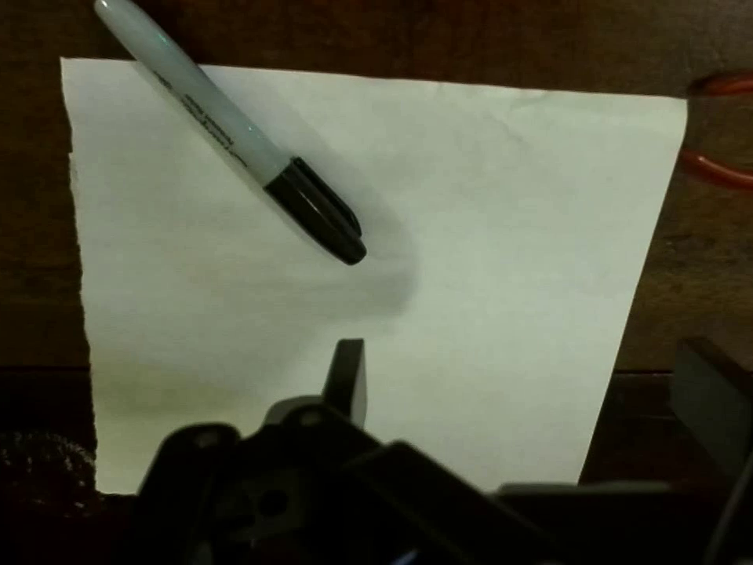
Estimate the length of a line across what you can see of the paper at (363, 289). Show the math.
Actual span ≈ 26.6 cm
Edges: (82, 274), (631, 304)
Apparent span = √((631 - 82)² + (304 - 274)²) = 550 px
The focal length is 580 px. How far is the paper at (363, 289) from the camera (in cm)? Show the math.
Distance = focal length × actual span / apparent span = 580 × 26.6 / 550 = 28.1 cm
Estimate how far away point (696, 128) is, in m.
0.235
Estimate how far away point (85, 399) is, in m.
0.320
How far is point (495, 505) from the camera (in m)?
0.083
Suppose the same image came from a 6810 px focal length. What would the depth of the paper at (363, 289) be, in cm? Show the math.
Distance = focal length × actual span / apparent span = 6810 × 26.6 / 550 = 329.4 cm
